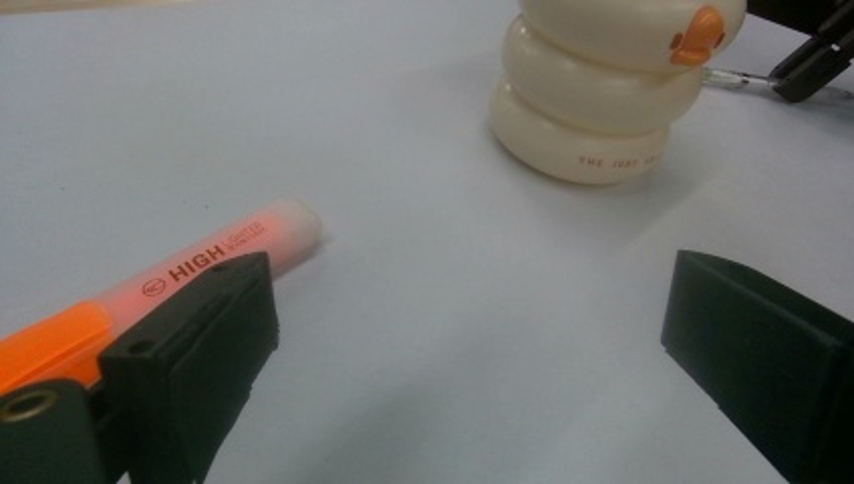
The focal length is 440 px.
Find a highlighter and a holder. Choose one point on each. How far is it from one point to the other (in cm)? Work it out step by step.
Highlighter: pixel (216, 251), depth ≈ 16.0 cm
Holder: pixel (605, 99), depth ≈ 19.4 cm
Difference across the image ≈ 17.1 cm
Depth difference = 19.4 − 16.0 = 3.4 cm
Distance = √(difference across the image² + depth difference²) = √(17.1² + 3.4²) = 17.4 cm
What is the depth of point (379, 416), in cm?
14.0
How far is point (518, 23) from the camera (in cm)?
21.4
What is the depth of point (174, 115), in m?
0.235
